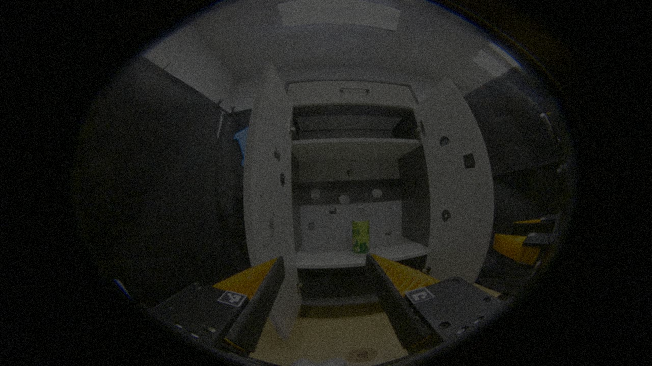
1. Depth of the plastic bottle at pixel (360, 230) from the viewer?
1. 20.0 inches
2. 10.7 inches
1.
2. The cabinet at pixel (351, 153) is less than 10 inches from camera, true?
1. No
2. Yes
1.
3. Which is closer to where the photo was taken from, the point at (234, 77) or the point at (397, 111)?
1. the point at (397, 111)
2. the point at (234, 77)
1.
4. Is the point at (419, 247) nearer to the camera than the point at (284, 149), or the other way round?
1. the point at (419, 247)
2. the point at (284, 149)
2.
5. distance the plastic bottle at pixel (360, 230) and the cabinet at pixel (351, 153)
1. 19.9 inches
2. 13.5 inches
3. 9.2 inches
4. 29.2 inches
2.
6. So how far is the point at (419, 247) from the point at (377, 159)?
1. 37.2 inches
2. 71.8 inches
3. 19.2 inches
3.
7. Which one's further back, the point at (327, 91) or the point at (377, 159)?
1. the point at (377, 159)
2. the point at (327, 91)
1.
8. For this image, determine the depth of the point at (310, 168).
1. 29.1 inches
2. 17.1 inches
1.
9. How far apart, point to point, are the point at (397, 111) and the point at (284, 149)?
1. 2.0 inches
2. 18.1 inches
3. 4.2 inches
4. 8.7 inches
2.
